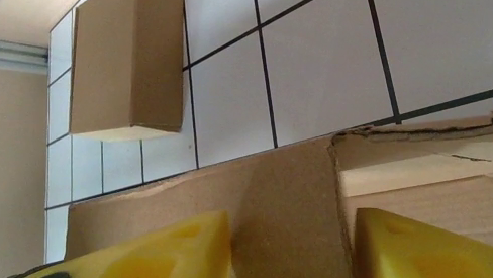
What direction, left or right, puts the gripper in line with the box located at [127, 33]? left
How far does the arm still need to advance before the fingertips are even with the box located at [127, 33]? 28.6 centimeters
